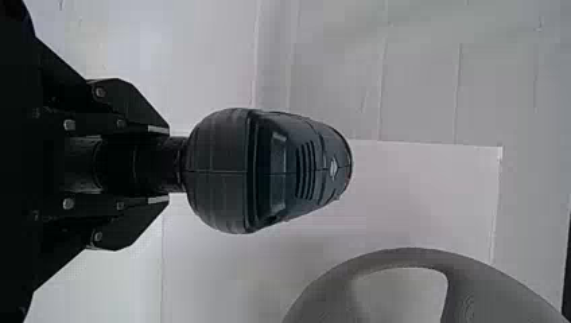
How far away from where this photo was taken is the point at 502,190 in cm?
89.3

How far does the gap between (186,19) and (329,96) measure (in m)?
0.581

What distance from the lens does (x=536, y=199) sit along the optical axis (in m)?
0.888

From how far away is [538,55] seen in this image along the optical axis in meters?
0.879

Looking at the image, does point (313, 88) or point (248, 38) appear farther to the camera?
point (313, 88)

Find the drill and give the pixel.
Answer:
(270,172)

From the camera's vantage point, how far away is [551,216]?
886 mm

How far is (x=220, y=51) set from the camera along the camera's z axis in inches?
22.53

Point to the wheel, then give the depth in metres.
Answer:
[465,285], 0.236 metres

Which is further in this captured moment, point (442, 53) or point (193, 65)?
point (442, 53)

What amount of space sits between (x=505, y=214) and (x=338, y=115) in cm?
60.3

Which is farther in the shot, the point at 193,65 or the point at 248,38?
the point at 248,38

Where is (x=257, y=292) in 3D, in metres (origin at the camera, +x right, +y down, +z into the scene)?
(-0.033, 0.160, 0.359)

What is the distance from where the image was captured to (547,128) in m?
0.882

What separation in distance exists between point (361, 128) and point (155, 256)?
727mm

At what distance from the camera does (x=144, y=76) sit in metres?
0.317

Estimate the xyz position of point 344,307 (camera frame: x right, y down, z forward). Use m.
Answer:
(0.053, 0.129, 0.259)

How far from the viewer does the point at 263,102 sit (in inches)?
36.70

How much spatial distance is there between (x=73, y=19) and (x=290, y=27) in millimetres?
788
